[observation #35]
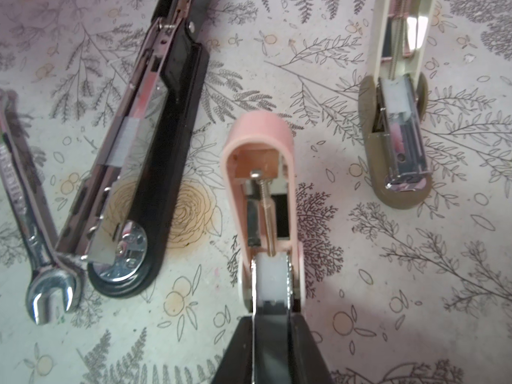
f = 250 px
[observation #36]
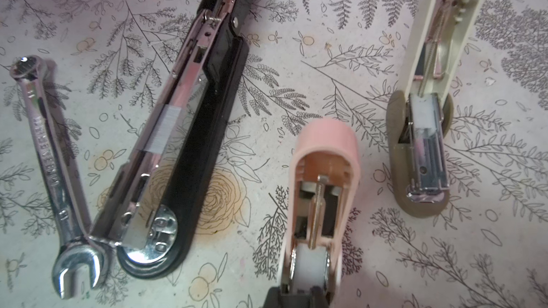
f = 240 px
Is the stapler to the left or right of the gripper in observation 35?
Right.
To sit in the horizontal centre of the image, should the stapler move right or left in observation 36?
Left.
